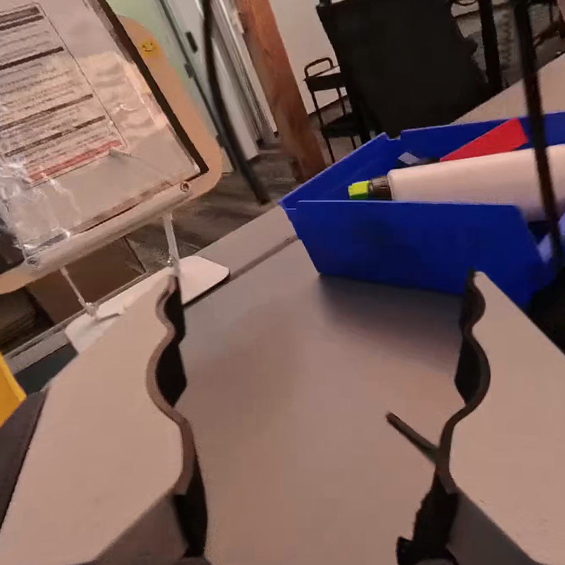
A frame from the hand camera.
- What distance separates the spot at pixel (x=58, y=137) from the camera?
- Approx. 57.9 centimeters
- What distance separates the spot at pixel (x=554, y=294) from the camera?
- Approx. 36.4 centimeters
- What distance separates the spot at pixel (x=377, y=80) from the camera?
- Approx. 114.7 centimeters
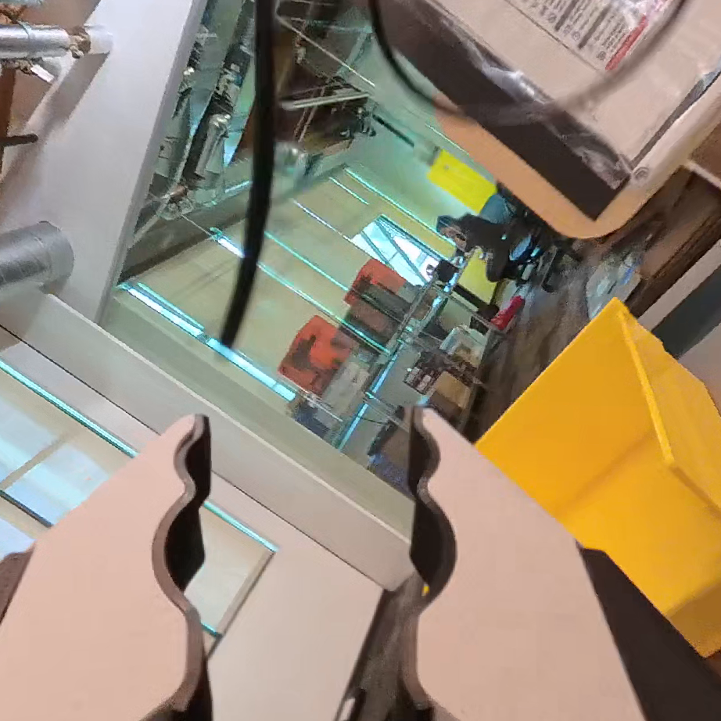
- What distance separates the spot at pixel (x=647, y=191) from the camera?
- Approx. 58.6 centimeters
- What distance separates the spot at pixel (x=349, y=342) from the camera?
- Approx. 470.0 centimeters
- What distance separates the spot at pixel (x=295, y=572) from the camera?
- Approx. 349.8 centimeters
